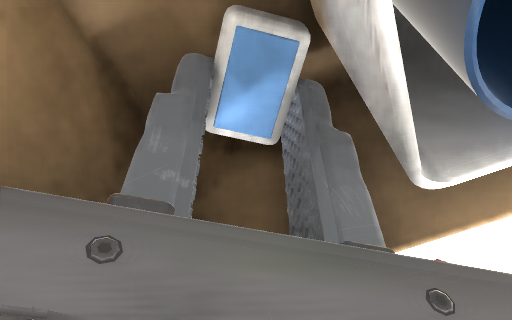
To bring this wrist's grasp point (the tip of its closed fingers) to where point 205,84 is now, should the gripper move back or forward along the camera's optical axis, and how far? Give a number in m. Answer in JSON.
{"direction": "back", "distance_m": 0.024}

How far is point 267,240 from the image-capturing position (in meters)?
0.067

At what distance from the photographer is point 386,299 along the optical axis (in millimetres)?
64

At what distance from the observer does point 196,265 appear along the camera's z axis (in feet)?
0.198

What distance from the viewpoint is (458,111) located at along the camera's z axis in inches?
4.28

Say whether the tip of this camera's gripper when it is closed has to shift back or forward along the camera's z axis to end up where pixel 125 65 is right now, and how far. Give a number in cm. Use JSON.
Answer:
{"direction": "forward", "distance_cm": 2.6}

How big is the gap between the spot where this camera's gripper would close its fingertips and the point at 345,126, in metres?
0.043

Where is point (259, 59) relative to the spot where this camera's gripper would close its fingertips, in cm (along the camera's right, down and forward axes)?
(0.4, -0.8, -1.7)

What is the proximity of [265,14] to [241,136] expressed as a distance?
1.59 inches

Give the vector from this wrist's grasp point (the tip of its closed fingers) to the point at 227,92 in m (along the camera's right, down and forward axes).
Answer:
(-0.007, 0.002, -0.012)

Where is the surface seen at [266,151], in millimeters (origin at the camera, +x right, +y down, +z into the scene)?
(4, -3, 175)

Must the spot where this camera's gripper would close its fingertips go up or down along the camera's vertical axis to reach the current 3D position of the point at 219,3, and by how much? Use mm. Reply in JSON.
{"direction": "up", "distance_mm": 36}

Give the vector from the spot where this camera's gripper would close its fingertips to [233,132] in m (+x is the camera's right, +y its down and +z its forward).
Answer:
(-0.005, 0.014, -0.004)

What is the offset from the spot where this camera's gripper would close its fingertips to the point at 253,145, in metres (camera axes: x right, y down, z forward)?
(0.001, 0.017, 0.031)

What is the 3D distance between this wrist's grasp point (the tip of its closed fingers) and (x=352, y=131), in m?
0.044

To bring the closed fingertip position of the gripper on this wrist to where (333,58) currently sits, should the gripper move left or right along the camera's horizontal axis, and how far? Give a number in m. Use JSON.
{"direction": "right", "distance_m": 0.036}

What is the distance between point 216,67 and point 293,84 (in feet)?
0.083

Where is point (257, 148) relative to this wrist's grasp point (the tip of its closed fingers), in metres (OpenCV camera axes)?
(0.003, 0.019, 0.028)

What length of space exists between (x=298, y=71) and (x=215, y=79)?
0.088ft

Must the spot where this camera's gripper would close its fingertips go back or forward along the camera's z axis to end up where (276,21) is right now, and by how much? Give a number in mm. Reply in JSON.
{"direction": "back", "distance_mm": 19}
